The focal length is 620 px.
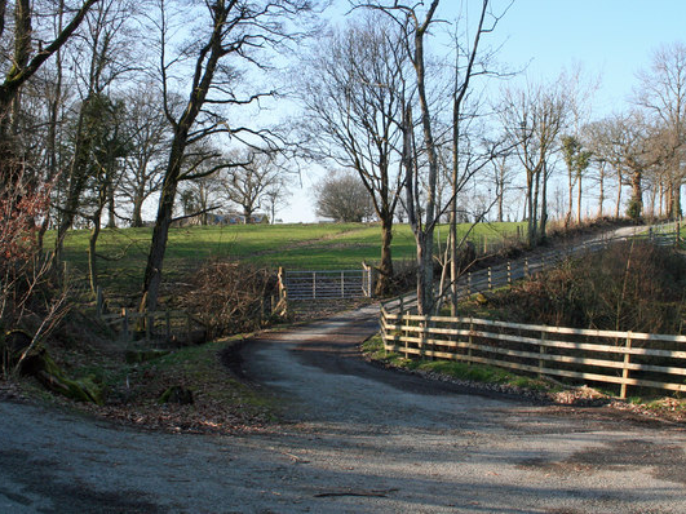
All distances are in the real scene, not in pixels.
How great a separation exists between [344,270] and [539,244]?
16063mm

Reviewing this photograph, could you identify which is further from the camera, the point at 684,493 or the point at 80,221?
the point at 80,221

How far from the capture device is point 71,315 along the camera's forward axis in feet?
58.5

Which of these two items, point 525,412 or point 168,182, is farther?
point 168,182

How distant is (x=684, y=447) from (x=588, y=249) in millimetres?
22376

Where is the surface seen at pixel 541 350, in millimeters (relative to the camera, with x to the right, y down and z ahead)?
(4505, 2121, 13812)

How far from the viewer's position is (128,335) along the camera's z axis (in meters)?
21.1

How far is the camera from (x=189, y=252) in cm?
4412

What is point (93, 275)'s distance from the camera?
1101 inches

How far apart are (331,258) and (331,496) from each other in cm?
3798

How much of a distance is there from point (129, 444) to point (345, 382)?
7.47 meters

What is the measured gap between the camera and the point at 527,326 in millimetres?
13723

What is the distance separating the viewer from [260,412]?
10.9m

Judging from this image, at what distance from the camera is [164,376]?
47.4ft

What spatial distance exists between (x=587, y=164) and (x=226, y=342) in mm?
45615

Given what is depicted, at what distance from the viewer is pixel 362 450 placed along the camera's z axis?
824 cm

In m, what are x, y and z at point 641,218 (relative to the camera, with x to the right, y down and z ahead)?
(29.50, -3.77, 59.98)

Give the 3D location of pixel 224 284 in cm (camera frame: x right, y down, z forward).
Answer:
(-491, 115, 2570)

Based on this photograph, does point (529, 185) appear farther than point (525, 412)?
Yes

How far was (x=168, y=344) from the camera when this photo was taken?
22.5 m

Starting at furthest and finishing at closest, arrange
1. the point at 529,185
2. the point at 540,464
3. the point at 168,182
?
the point at 529,185 > the point at 168,182 > the point at 540,464

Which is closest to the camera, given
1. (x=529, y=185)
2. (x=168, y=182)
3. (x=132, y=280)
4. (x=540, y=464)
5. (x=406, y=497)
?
(x=406, y=497)

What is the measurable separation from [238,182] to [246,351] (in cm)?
5520
